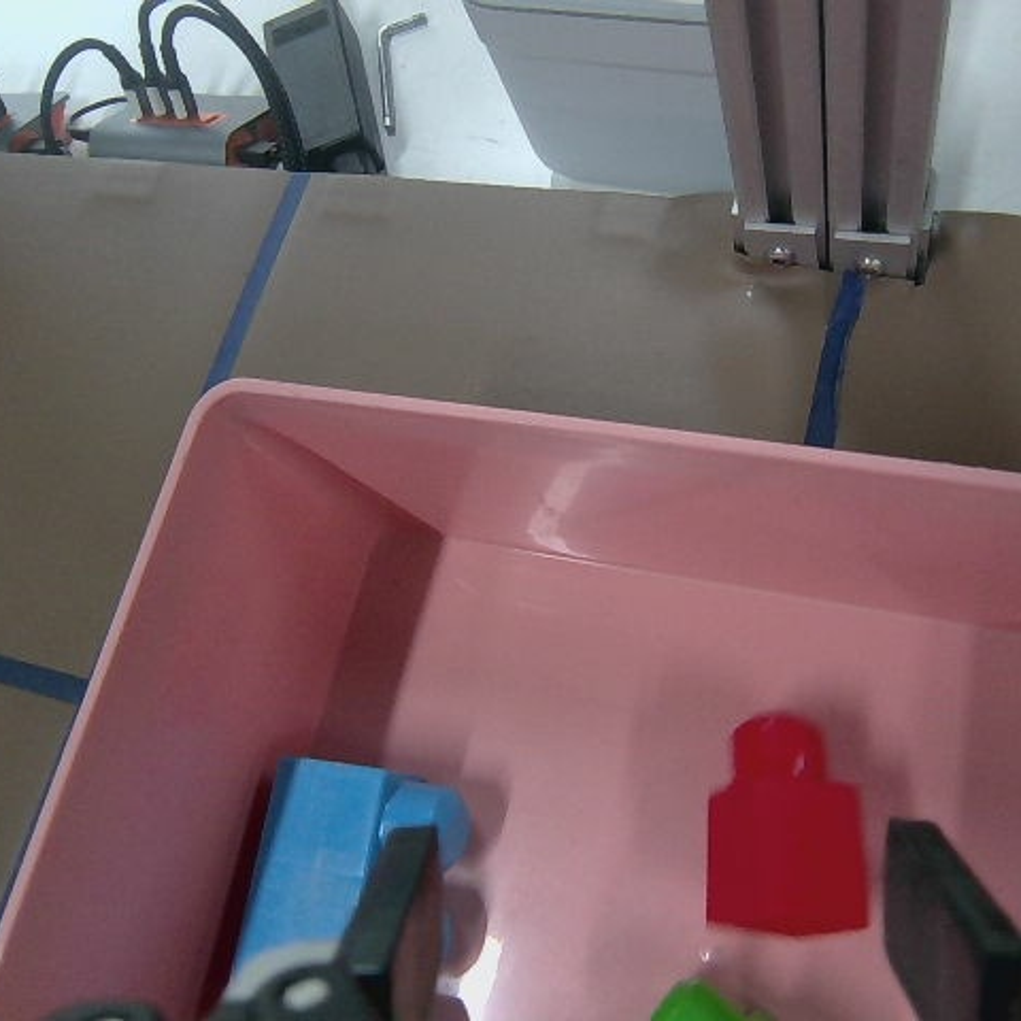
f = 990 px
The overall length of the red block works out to 6.2 cm.
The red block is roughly 4.3 cm across.
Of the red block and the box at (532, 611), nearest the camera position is the red block.
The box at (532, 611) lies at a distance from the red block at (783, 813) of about 10.8 cm.
